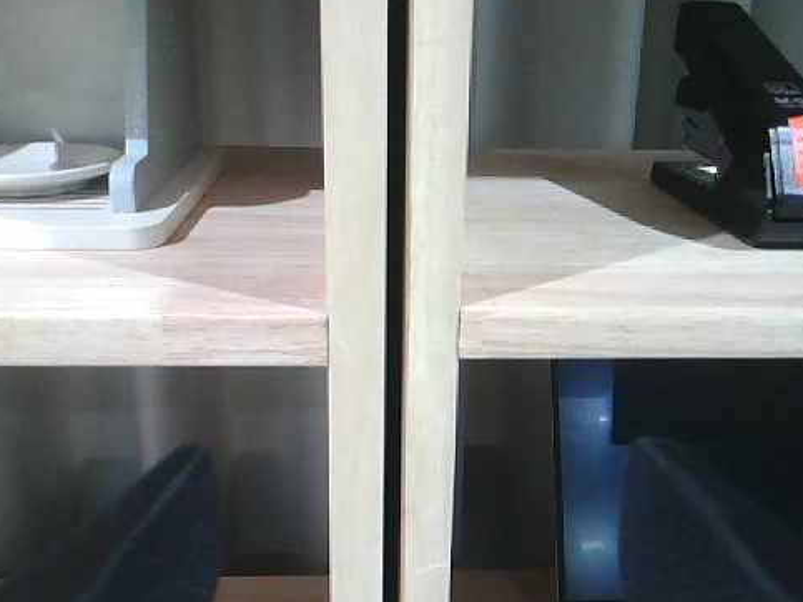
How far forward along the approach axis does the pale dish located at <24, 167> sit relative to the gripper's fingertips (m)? 0.264 metres.
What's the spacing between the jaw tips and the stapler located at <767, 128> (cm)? 27.4 centimetres.
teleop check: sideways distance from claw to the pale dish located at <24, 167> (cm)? 17.0 centimetres to the left.
